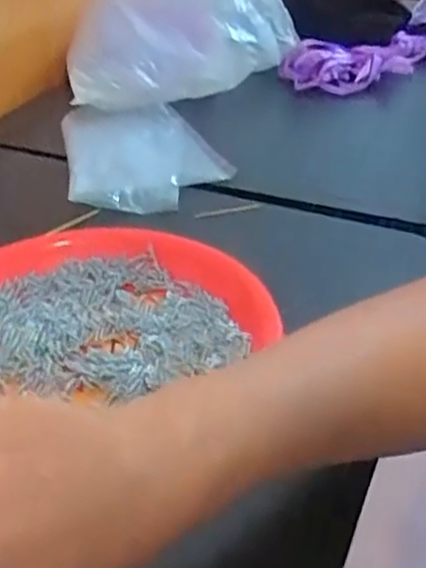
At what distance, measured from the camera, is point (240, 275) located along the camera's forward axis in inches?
18.79

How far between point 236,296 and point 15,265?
16.2 cm

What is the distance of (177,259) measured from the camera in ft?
1.65

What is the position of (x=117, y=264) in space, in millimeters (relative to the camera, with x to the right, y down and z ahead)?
(-70, -14, 510)

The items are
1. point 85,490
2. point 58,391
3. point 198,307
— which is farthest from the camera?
point 198,307

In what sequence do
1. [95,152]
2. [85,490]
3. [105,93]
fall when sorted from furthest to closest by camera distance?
[105,93] > [95,152] > [85,490]

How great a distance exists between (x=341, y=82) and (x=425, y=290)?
1.877ft

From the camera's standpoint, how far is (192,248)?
0.50m

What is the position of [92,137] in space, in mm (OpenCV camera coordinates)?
(-117, -143, 670)

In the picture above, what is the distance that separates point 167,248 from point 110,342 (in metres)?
0.10

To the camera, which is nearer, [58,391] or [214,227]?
[58,391]

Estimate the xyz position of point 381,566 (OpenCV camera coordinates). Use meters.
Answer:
(0.289, 0.484, 1.212)

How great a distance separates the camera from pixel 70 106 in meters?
0.72

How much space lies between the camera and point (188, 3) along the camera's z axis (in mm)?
770

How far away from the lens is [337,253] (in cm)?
59.7

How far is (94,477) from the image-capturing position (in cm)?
24.4

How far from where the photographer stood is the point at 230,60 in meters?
0.79

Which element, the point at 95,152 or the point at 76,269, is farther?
the point at 95,152

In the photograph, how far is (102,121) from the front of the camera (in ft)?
2.33

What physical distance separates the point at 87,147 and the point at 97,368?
0.990ft

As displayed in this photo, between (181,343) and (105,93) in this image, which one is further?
(105,93)

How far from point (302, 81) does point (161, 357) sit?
1.727ft

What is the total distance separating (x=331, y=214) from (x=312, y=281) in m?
0.06
